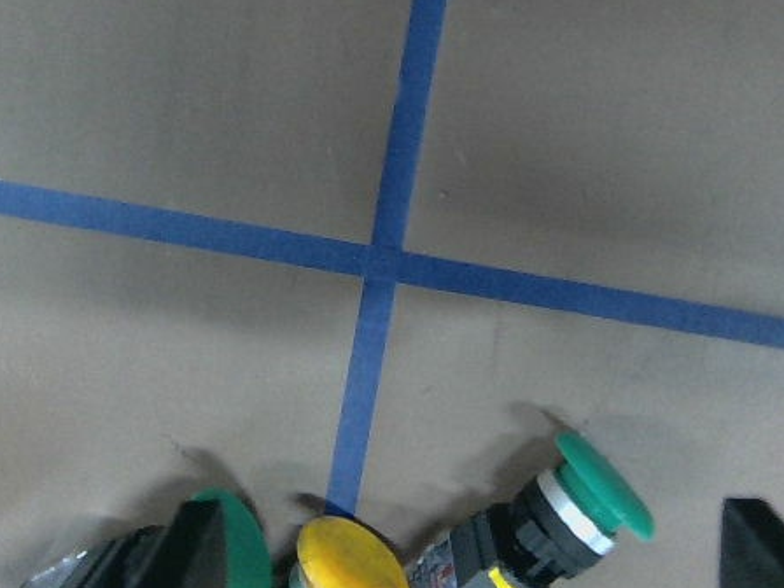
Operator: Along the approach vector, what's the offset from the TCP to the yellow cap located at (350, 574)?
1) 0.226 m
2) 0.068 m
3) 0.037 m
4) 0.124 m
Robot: 2
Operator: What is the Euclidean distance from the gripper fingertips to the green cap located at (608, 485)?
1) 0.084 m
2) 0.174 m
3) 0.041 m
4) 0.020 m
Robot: 1
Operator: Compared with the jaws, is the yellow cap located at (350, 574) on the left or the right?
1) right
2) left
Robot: 2
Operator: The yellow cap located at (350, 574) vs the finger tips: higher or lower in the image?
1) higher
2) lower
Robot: 2
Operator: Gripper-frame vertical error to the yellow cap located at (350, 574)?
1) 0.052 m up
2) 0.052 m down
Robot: 2
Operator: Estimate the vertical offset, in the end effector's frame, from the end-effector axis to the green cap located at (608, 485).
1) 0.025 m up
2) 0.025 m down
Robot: 2
